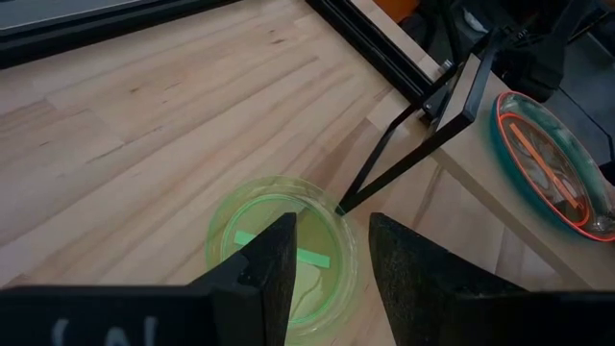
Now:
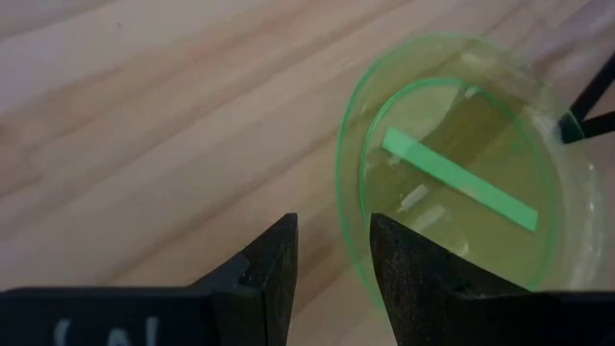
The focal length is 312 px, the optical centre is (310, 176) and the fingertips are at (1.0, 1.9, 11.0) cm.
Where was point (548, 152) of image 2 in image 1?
[331, 224]
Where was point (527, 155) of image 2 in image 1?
[320, 228]
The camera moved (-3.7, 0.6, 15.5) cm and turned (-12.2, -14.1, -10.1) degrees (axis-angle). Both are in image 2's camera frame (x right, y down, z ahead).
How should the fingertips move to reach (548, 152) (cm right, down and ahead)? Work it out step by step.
Match in image 1: (331, 224)
Lens distortion: small
Corrected for the turn = (331, 224) rotated by (12.2, 14.1, 10.1) degrees = (407, 168)
Parallax in x = 407 - 548 = -141 px
Pixels from centre = 407 - 310 = 97 px
Depth = (focal length * move right - pixels from centre * move ahead) / parallax = (312 * (-3.7) - 97 * 15.5) / (-141) = (-1154.4 - 1503.5) / (-141) = -2657.9 / (-141) = 18.9 cm
Right of the camera: about 14.6 cm
Down from the camera: about -1.5 cm
From the fingertips = (right, down, depth) - fingertips = (14.6, -1.5, 18.9) - (1.0, 1.9, 11.0) = (13.6, -3.4, 7.9) cm
Between the fingers? no
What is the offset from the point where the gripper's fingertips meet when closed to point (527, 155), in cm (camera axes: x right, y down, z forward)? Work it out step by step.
Match in image 1: (320, 228)
Lens distortion: small
Corrected for the turn = (320, 228) rotated by (12.2, 14.1, 10.1) degrees = (395, 170)
Parallax in x = 395 - 527 = -132 px
Pixels from centre = 395 - 310 = 85 px
Depth = (focal length * move right - pixels from centre * move ahead) / parallax = (312 * (-3.7) - 85 * 15.5) / (-132) = (-1154.4 - 1317.5) / (-132) = -2471.9 / (-132) = 18.7 cm
Right of the camera: about 13.2 cm
Down from the camera: about -1.3 cm
From the fingertips = (right, down, depth) - fingertips = (13.2, -1.3, 18.7) - (1.0, 1.9, 11.0) = (12.2, -3.2, 7.7) cm
Between the fingers? no
